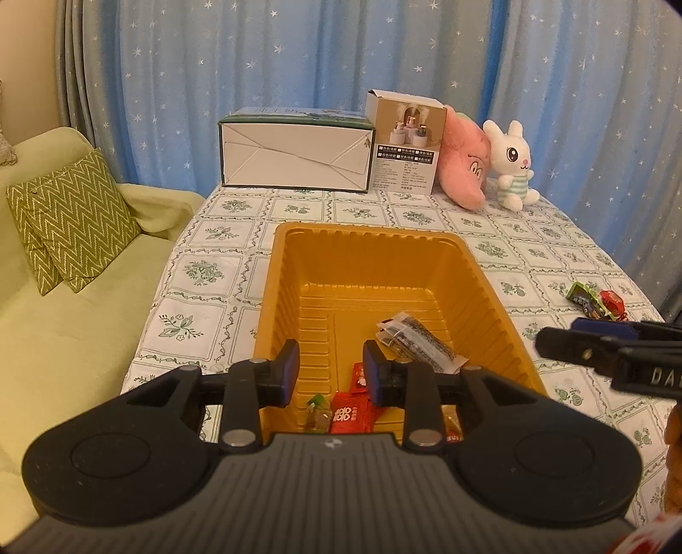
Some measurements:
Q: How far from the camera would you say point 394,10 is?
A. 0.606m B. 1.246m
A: A
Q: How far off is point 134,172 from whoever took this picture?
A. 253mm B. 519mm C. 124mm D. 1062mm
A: D
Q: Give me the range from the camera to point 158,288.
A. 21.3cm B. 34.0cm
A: B
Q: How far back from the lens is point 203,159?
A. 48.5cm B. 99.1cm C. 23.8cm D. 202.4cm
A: B
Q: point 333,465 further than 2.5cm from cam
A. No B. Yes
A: B
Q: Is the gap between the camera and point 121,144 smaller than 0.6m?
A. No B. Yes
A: A
